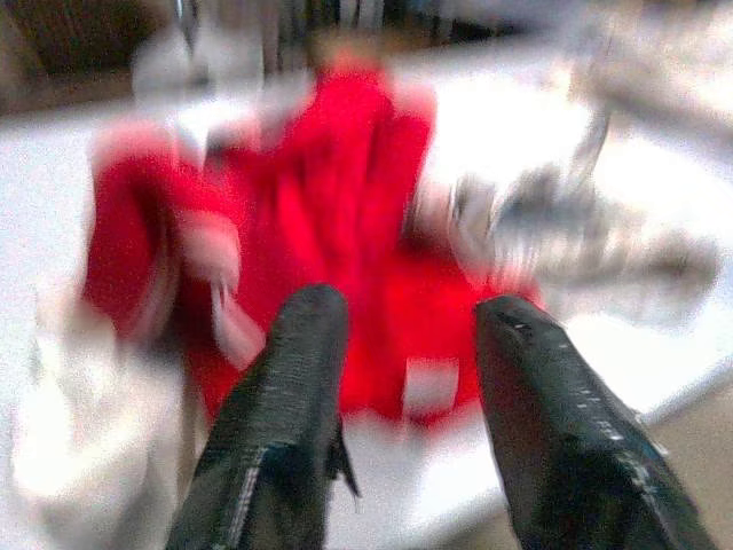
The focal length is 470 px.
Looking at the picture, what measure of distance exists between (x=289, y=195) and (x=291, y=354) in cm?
24.9

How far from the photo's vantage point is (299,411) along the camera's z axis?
61 millimetres

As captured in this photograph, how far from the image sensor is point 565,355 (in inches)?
2.77

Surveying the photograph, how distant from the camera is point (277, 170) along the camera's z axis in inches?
12.43

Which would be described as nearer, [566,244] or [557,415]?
[557,415]

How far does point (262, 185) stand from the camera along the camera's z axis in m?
0.317

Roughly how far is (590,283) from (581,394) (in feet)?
0.895

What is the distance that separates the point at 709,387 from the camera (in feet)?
0.881

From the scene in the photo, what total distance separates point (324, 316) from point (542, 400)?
0.038 metres

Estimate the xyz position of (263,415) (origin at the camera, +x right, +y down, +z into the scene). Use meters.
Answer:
(-0.014, 0.018, 0.060)

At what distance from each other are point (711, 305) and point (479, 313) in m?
0.299

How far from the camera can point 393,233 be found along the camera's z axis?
0.303 m

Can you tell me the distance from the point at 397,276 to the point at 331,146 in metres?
0.101

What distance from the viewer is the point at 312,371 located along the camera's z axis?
0.068 m

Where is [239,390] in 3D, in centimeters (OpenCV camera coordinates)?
(-1.8, 1.6, 6.6)

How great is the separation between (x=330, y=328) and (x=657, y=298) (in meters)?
0.304

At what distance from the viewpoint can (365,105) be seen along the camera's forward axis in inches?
13.11

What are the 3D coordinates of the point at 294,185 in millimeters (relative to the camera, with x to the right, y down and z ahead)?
(-51, -63, 313)

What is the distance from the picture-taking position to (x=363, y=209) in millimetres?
303

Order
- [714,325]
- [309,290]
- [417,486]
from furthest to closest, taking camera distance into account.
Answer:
[714,325] → [417,486] → [309,290]

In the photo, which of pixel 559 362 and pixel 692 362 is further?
pixel 692 362

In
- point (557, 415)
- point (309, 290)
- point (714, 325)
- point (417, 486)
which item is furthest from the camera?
point (714, 325)

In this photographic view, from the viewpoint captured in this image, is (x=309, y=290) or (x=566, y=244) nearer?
(x=309, y=290)
